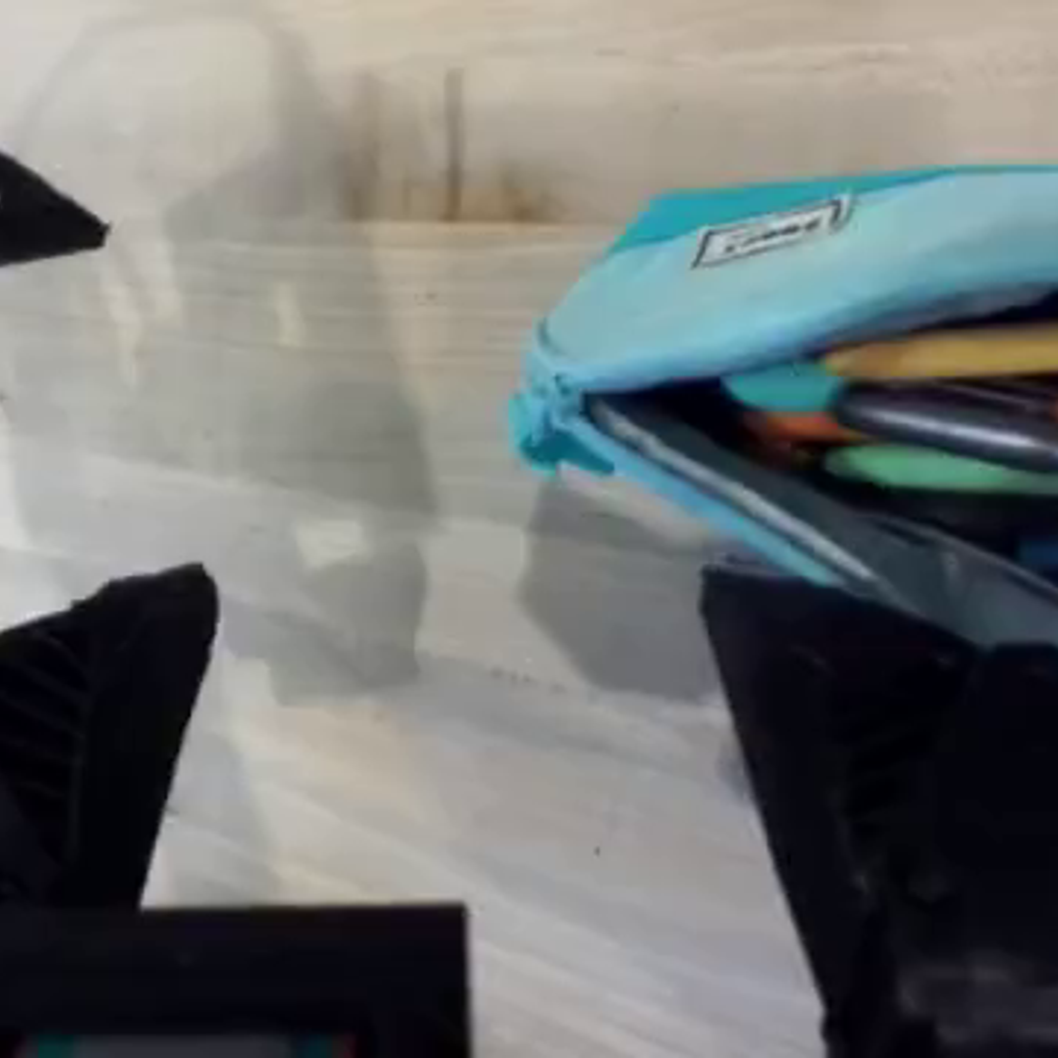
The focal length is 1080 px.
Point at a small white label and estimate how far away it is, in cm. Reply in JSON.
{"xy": [727, 245], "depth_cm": 24.5}
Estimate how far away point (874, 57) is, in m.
0.267
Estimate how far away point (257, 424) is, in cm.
38.1
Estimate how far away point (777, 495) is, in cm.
22.0
